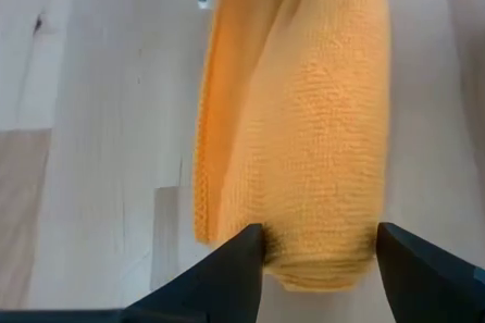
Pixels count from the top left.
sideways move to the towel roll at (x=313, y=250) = 2 millimetres to the left
